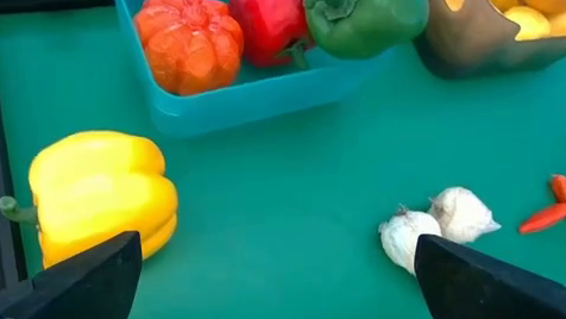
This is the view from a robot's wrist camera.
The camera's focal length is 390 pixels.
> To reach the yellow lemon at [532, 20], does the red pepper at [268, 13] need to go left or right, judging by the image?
right
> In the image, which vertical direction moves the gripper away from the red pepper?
down
